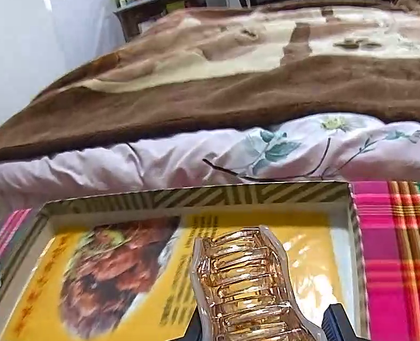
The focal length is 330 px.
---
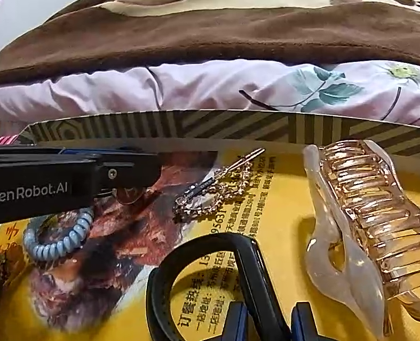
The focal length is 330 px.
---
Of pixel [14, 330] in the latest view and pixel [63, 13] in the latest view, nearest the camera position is pixel [14, 330] in the latest view.
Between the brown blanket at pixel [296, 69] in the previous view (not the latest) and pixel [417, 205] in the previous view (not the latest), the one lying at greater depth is the brown blanket at pixel [296, 69] in the previous view (not the latest).
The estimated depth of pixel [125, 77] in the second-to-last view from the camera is 0.844 metres.
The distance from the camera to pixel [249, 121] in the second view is 0.190 metres.
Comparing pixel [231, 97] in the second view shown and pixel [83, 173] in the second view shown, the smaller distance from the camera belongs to pixel [83, 173] in the second view shown.
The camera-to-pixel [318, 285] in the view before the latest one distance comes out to 0.209 metres.
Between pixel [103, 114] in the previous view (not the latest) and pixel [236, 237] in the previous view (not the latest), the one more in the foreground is pixel [236, 237] in the previous view (not the latest).
